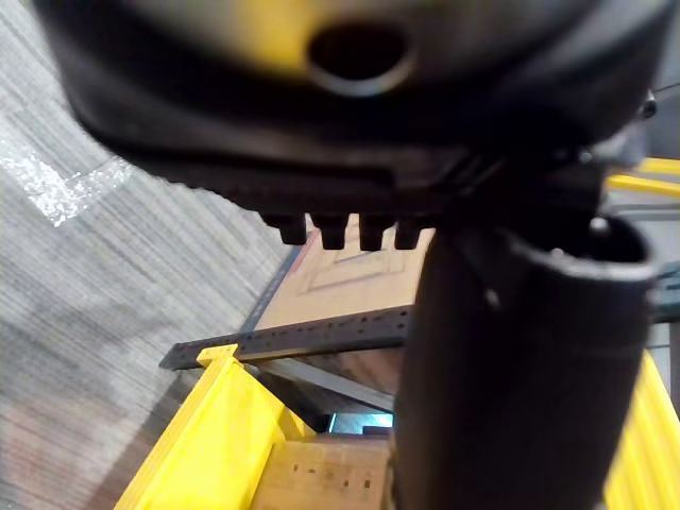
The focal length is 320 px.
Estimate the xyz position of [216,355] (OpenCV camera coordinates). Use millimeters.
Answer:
(-256, 151, 595)

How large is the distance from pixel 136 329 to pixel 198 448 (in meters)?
0.304

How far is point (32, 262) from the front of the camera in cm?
53.8

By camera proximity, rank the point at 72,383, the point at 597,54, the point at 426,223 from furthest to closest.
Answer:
1. the point at 72,383
2. the point at 426,223
3. the point at 597,54

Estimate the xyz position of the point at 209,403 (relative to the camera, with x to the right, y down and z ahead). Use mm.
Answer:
(-235, 211, 523)

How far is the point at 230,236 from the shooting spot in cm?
90.4

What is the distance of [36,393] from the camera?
1.664 ft

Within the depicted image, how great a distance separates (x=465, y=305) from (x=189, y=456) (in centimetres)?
56.9

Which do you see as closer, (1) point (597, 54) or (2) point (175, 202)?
(1) point (597, 54)

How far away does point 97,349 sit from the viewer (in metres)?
0.590

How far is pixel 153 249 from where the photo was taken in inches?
28.37

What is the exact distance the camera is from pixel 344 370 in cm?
54.3

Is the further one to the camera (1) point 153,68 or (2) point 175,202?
(2) point 175,202

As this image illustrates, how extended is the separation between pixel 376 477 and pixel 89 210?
0.715 m

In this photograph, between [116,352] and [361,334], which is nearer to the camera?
[361,334]

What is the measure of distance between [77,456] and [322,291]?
523 mm

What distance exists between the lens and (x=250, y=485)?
0.537 m

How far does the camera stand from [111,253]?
0.646 m

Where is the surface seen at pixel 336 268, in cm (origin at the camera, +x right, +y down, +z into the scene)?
(-4.4, -1.4, 79.2)

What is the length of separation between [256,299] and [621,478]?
85.6 centimetres

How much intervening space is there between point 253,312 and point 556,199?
902 mm

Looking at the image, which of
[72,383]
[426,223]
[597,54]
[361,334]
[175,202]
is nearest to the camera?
[597,54]

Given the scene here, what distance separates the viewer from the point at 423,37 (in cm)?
3.8
